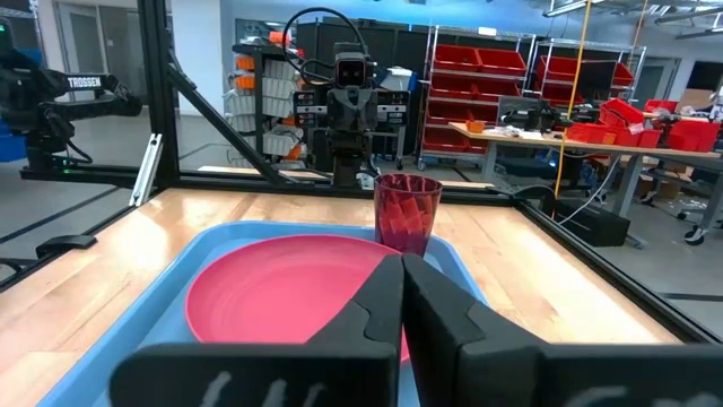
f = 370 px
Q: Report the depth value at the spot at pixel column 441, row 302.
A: 2.8 inches
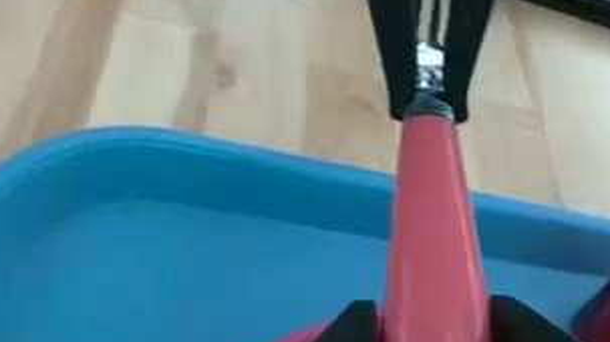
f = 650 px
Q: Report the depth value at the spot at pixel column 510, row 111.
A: 14.4 inches
